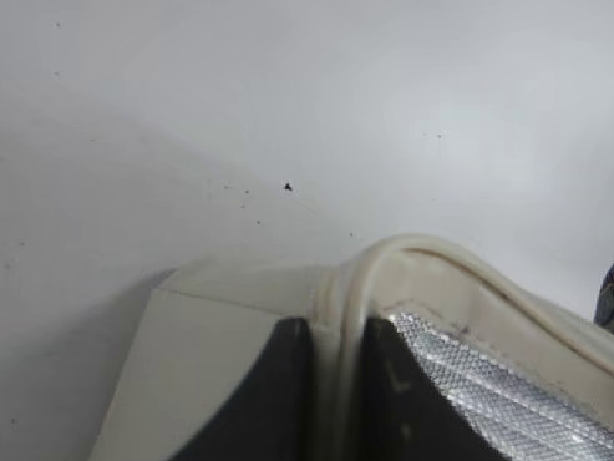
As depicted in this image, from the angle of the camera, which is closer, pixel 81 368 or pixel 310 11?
pixel 81 368

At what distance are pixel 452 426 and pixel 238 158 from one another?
196 mm

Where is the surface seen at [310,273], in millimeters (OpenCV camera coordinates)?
(2, 19, 267)

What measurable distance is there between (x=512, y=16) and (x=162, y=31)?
8.03 inches

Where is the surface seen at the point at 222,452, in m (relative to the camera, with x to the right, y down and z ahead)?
(-0.010, 0.026, 0.075)

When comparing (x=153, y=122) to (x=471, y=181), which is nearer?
(x=153, y=122)

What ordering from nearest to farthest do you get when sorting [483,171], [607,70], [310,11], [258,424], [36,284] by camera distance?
1. [258,424]
2. [36,284]
3. [310,11]
4. [483,171]
5. [607,70]

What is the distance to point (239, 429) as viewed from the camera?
0.266 ft

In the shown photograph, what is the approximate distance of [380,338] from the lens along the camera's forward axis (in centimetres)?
10.7

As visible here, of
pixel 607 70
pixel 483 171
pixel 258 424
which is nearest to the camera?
pixel 258 424

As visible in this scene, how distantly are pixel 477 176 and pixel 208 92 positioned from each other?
149 mm

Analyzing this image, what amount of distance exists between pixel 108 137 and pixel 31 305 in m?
0.068

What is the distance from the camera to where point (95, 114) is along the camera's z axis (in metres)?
0.239

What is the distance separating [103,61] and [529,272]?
0.780 feet

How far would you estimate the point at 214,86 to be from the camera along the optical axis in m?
0.261

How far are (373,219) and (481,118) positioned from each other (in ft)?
0.301

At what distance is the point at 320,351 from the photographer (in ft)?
0.359

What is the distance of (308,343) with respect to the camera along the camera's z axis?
107mm

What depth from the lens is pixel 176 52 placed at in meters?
0.255

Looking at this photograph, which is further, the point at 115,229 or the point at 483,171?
the point at 483,171

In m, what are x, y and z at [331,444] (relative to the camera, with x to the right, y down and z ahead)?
(0.004, 0.035, 0.104)

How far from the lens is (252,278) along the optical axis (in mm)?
255

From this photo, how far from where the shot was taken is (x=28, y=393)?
221mm
